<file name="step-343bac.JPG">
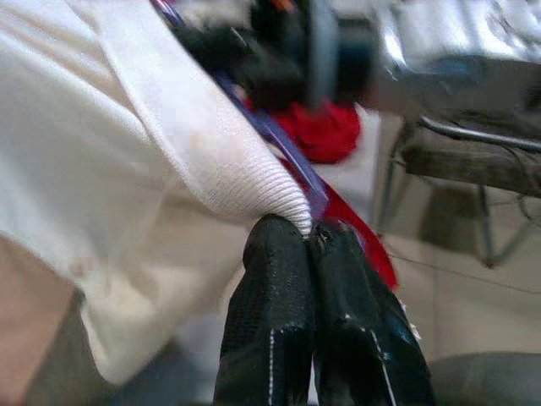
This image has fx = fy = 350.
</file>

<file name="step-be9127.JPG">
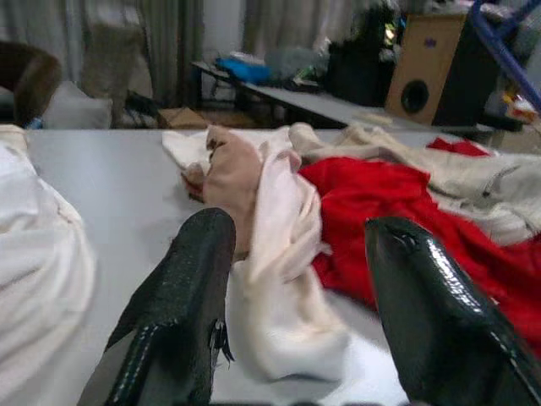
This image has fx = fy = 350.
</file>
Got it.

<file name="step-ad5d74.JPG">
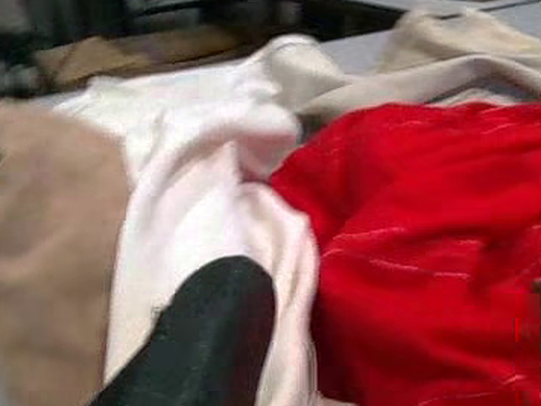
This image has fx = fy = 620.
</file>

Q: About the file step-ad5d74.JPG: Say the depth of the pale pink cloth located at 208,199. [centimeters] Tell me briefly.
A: 24.3 cm, roughly.
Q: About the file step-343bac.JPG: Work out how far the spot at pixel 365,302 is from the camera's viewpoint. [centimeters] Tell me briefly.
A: Approximately 6.2 cm.
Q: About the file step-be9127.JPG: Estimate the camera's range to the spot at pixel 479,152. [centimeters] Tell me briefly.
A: Around 69.8 cm.
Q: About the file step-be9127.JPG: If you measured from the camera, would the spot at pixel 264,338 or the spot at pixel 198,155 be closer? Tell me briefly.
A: Closer: the spot at pixel 264,338
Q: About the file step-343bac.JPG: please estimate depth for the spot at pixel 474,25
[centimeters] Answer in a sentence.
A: I'd say 16.6 cm.
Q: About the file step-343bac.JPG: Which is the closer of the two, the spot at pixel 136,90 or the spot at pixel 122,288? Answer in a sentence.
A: Pretty sure it's the spot at pixel 136,90.
